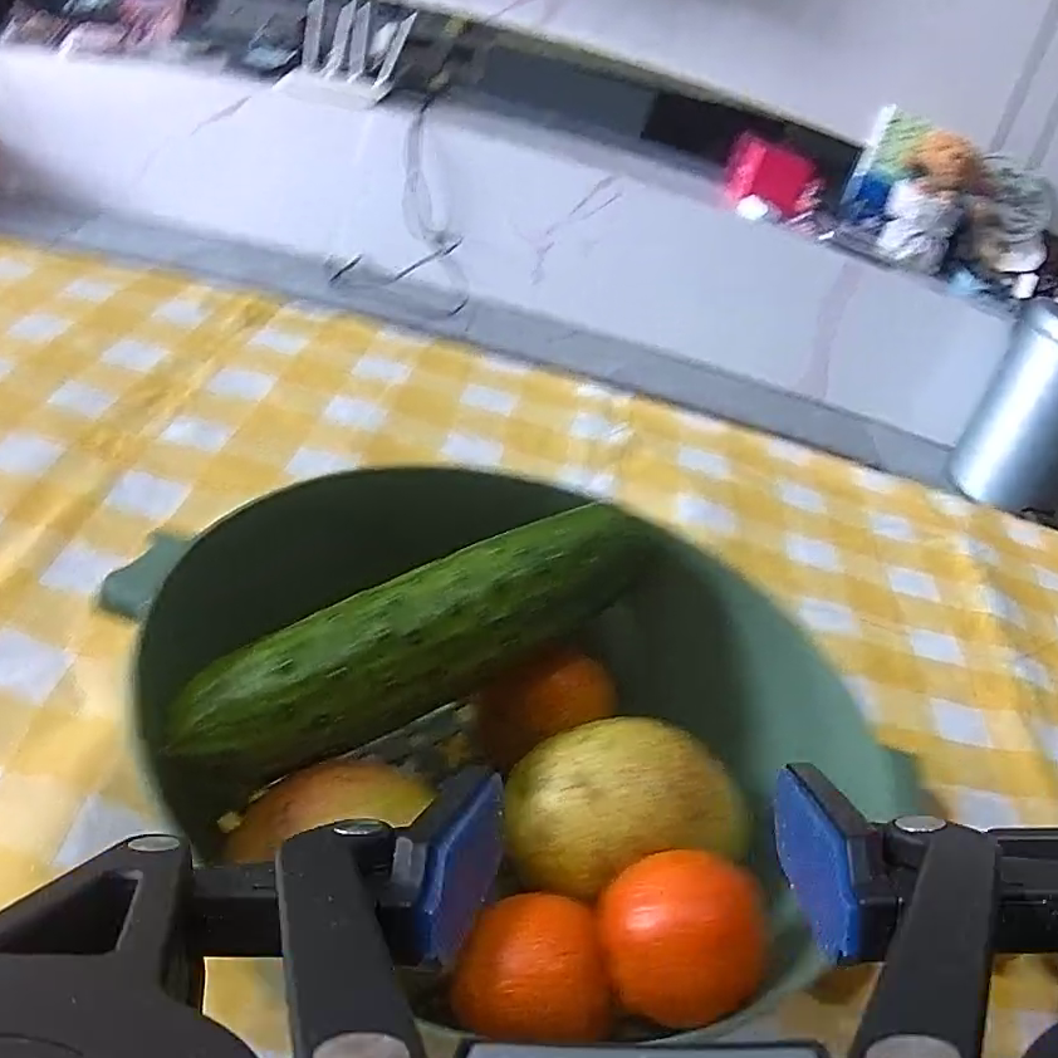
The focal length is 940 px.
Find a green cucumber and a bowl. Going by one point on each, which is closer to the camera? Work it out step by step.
Green cucumber: at (409, 645), depth: about 24.0 cm
Bowl: at (695, 645), depth: about 31.4 cm
Comparison: 24.0 < 31.4
Closer: green cucumber
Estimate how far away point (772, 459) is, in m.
0.58
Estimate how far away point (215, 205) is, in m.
1.55
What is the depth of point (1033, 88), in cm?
170.4
